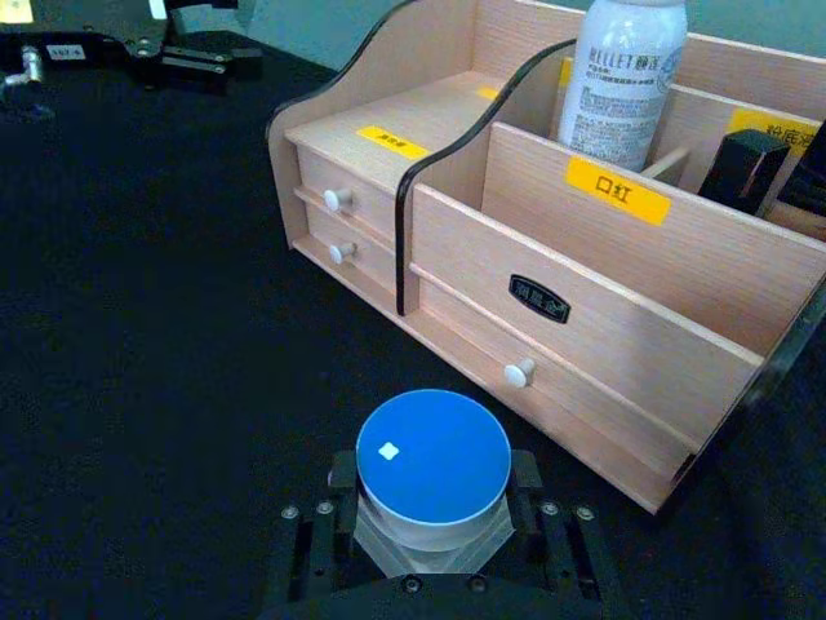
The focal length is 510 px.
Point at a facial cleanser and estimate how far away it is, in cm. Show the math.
Location: (621, 89)
Endpoints: (573, 65), (668, 88)
Apparent span = sqrt((668 - 573)^2 + (88 - 65)^2) = 98 px
Actual span ≈ 4.2 cm
Distance from the camera = focal length * actual span / apparent span = 510 * 4.2 / 98 = 21.9 cm
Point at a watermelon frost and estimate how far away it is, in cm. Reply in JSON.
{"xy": [433, 455], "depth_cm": 15.3}
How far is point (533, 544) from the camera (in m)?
0.134
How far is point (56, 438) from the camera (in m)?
0.243
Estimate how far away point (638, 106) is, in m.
0.220
